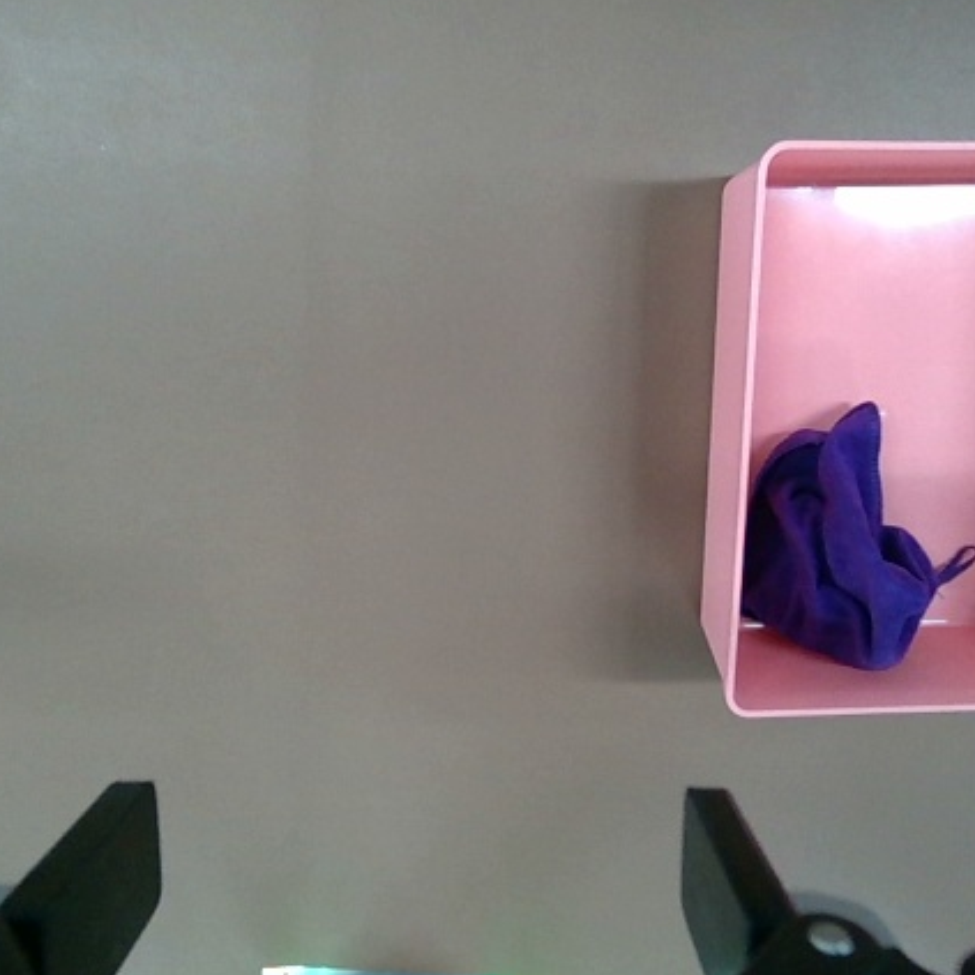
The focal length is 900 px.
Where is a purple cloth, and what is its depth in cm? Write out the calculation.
Position in the image: (840, 582)
Edge pixels: (760, 473), (932, 601)
Size in the image = √((932 - 760)² + (601 - 473)²) = 214 px
True size ≈ 12.7 cm
Depth = focal length × true size / size in the image = 900 × 12.7 / 214 = 53.4 cm
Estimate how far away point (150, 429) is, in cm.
57.4
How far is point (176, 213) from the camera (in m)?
0.541
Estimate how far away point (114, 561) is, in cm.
59.6
